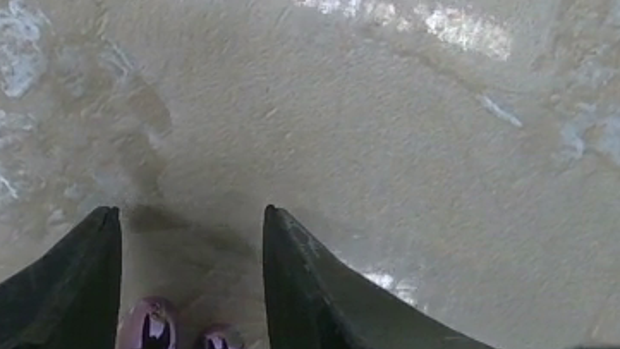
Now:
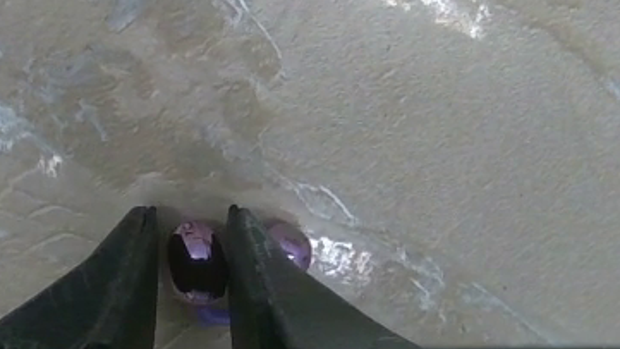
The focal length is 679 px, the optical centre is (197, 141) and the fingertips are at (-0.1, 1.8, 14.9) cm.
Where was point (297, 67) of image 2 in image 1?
[185, 115]
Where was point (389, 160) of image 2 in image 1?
[283, 193]
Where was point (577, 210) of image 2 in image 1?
[476, 225]
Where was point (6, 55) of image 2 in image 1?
out of view
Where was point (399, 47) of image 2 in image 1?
[277, 87]
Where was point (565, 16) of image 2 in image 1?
[433, 42]
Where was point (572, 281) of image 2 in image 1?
[483, 294]
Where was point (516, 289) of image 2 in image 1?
[428, 307]
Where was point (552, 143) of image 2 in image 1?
[440, 162]
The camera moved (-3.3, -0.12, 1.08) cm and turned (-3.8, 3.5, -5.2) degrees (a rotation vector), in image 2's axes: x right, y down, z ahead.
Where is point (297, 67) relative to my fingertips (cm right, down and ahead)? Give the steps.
In image 1: (185, 115)
Lens distortion: small
Without the rotation = (185, 115) rotated by (3.8, -3.5, 5.2) degrees = (148, 67)
Disparity in x = 148 - 297 = -149 px
Pixels from centre = 148 - 197 = -49 px
Depth = (focal length * move right - pixels from centre * move ahead) / disparity = (679 * (-3.3) - (-49) * 1.08) / (-149) = (-2240.7 - (-52.92)) / (-149) = -2187.78 / (-149) = 14.7 cm
Right of the camera = (x - centre x) * depth / focal length = (297 - 197) * 14.7 / 679 = 2.2 cm
Down from the camera = (y - centre y) * depth / focal length = (67 - 141) * 14.7 / 679 = -1.6 cm
From the fingertips = (right, down, depth) - fingertips = (2.2, -1.6, 14.7) - (-0.1, 1.8, 14.9) = (2.3, -3.4, -0.2) cm
Between the fingers? no
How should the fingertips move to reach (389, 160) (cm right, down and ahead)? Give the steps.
In image 1: (283, 193)
Lens distortion: small
Without the rotation = (283, 193) rotated by (3.8, -3.5, 5.2) degrees = (238, 153)
Disparity in x = 238 - 389 = -151 px
Pixels from centre = 238 - 197 = 41 px
Depth = (focal length * move right - pixels from centre * move ahead) / disparity = (679 * (-3.3) - 41 * 1.08) / (-151) = (-2240.7 - 44.28) / (-151) = -2284.98 / (-151) = 15.1 cm
Right of the camera = (x - centre x) * depth / focal length = (389 - 197) * 15.1 / 679 = 4.3 cm
Down from the camera = (y - centre y) * depth / focal length = (160 - 141) * 15.1 / 679 = 0.4 cm
From the fingertips = (right, down, depth) - fingertips = (4.3, 0.4, 15.1) - (-0.1, 1.8, 14.9) = (4.4, -1.4, 0.2) cm
Between the fingers? maybe
